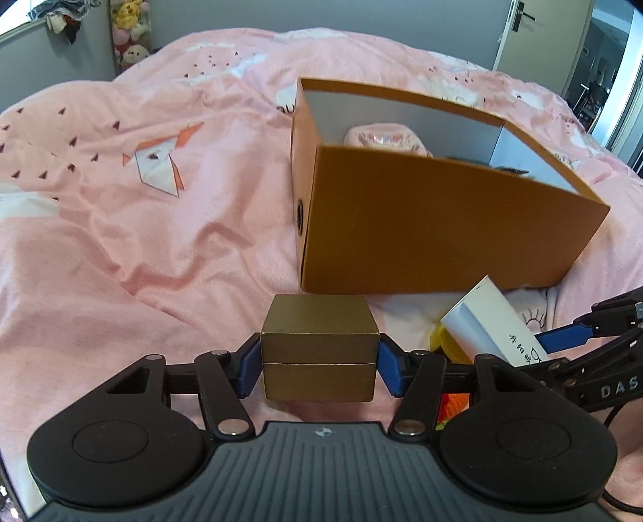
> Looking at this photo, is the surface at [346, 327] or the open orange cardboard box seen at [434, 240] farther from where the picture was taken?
The open orange cardboard box seen at [434, 240].
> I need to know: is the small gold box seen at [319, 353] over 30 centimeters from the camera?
No.
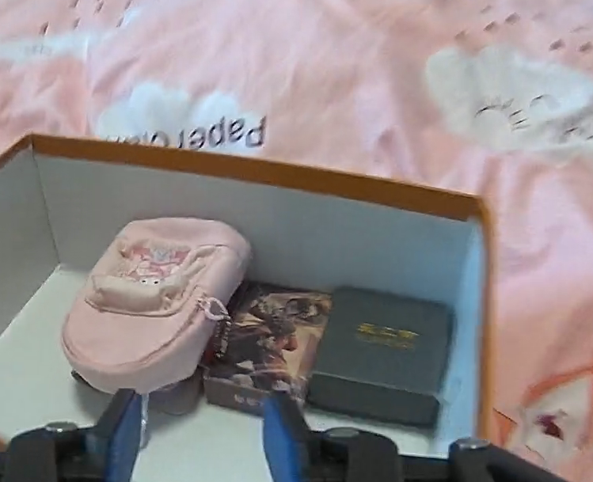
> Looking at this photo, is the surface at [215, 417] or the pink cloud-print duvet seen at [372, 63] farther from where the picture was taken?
The pink cloud-print duvet seen at [372, 63].
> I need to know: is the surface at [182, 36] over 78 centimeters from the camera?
No.
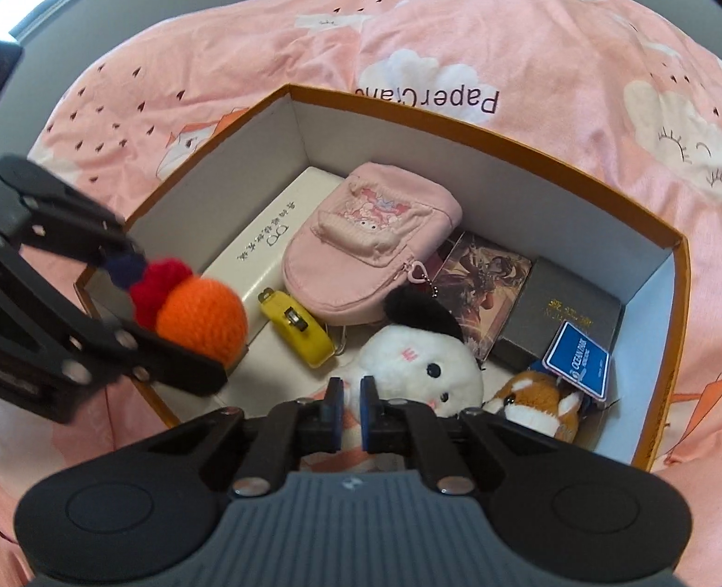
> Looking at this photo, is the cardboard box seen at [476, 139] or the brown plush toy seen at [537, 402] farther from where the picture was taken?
The cardboard box.
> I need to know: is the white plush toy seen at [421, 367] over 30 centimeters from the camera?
No.
